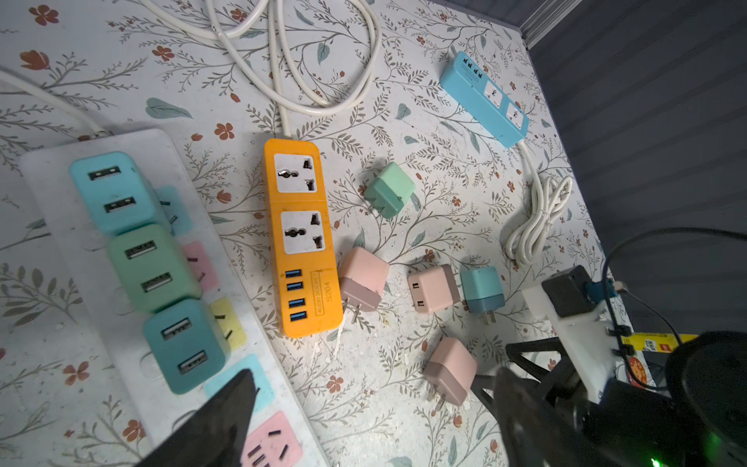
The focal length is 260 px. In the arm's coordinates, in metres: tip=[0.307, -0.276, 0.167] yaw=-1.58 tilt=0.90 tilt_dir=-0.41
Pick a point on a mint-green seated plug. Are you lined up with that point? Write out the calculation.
Mint-green seated plug: at (154, 267)
Where the gripper would land if lowered straight down: (293, 352)
Error right in the picture ~ -0.090 m
Error up in the picture ~ 0.045 m
Picture right, in the arm's axes = (cos(yaw), sin(yaw)) = (cos(-1.58), sin(-1.58)) = (-0.009, -1.000)
Picture up, in the arm's axes = (-sin(yaw), cos(yaw)) = (1.000, -0.009)
Move = error right * picture right + error up * picture up = -0.090 * (-0.009, -1.000) + 0.045 * (1.000, -0.009) = (0.046, 0.090) m
Goal = tip + move = (0.307, -0.276) + (0.046, 0.090) = (0.353, -0.186) m
Distance to move = sqrt(0.046**2 + 0.090**2) = 0.101 m
Lined up (within 0.02 m)? 0.101 >= 0.02, so no
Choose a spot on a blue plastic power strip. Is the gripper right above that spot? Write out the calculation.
Blue plastic power strip: at (483, 99)
Where the gripper would land if lowered straight down: (293, 352)
Error right in the picture ~ 0.242 m
Error up in the picture ~ 0.325 m
Picture right, in the arm's axes = (cos(yaw), sin(yaw)) = (cos(-1.58), sin(-1.58)) = (-0.009, -1.000)
Picture up, in the arm's axes = (-sin(yaw), cos(yaw)) = (1.000, -0.009)
Move = error right * picture right + error up * picture up = 0.242 * (-0.009, -1.000) + 0.325 * (1.000, -0.009) = (0.323, -0.245) m
Goal = tip + move = (0.307, -0.276) + (0.323, -0.245) = (0.630, -0.521) m
Distance to move = sqrt(0.323**2 + (-0.245)**2) = 0.405 m
Lined up (within 0.02 m)? 0.405 >= 0.02, so no
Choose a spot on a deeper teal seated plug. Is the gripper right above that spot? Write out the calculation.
Deeper teal seated plug: at (184, 343)
Where the gripper would land if lowered straight down: (293, 352)
Error right in the picture ~ -0.070 m
Error up in the picture ~ 0.010 m
Picture right, in the arm's axes = (cos(yaw), sin(yaw)) = (cos(-1.58), sin(-1.58)) = (-0.009, -1.000)
Picture up, in the arm's axes = (-sin(yaw), cos(yaw)) = (1.000, -0.009)
Move = error right * picture right + error up * picture up = -0.070 * (-0.009, -1.000) + 0.010 * (1.000, -0.009) = (0.011, 0.070) m
Goal = tip + move = (0.307, -0.276) + (0.011, 0.070) = (0.318, -0.206) m
Distance to move = sqrt(0.011**2 + 0.070**2) = 0.071 m
Lined up (within 0.02 m)? 0.071 >= 0.02, so no
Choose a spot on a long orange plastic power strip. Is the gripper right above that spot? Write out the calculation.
Long orange plastic power strip: at (300, 238)
Where the gripper would land if lowered straight down: (293, 352)
Error right in the picture ~ -0.009 m (measured parallel to the ground, though from here the point appears right of the landing spot)
Error up in the picture ~ 0.084 m
Picture right, in the arm's axes = (cos(yaw), sin(yaw)) = (cos(-1.58), sin(-1.58)) = (-0.009, -1.000)
Picture up, in the arm's axes = (-sin(yaw), cos(yaw)) = (1.000, -0.009)
Move = error right * picture right + error up * picture up = -0.009 * (-0.009, -1.000) + 0.084 * (1.000, -0.009) = (0.084, 0.008) m
Goal = tip + move = (0.307, -0.276) + (0.084, 0.008) = (0.391, -0.268) m
Distance to move = sqrt(0.084**2 + 0.008**2) = 0.084 m
Lined up (within 0.02 m)? 0.084 >= 0.02, so no
